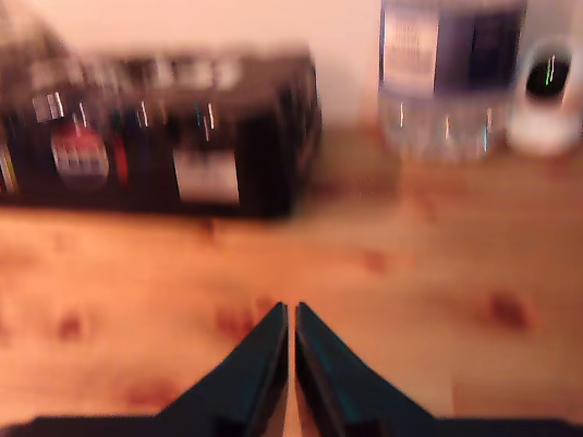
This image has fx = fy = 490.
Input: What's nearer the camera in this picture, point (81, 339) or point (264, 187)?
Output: point (81, 339)
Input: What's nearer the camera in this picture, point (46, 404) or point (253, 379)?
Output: point (253, 379)
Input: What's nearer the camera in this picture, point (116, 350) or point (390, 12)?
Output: point (116, 350)
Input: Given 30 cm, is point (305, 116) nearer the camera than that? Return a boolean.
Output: false
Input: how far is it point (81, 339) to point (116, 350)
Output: about 3.3 cm
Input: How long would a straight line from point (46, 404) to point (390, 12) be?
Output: about 47.9 cm
